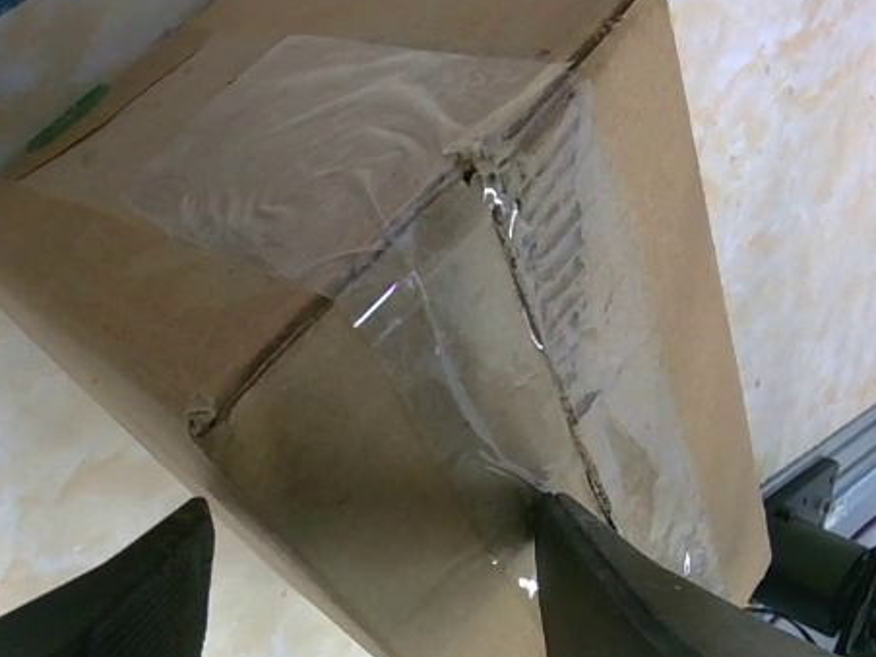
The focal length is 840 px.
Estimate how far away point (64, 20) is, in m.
0.18
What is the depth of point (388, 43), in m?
0.14
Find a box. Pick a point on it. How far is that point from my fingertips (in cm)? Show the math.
Where the fingertips would meet: pixel (378, 514), depth ≈ 14.9 cm
Box: pixel (349, 249), depth ≈ 10.4 cm
Ahead = object depth - fingertip depth = 10.4 - 14.9 = -4.5 cm
Right of the fingertips ≈ -0.3 cm
Down from the fingertips ≈ -3.9 cm
Distance = √(ahead² + right² + down²) = √((-4.5)² + (-0.3)² + (-3.9)²) = 6.0 cm
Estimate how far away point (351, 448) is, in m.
0.11
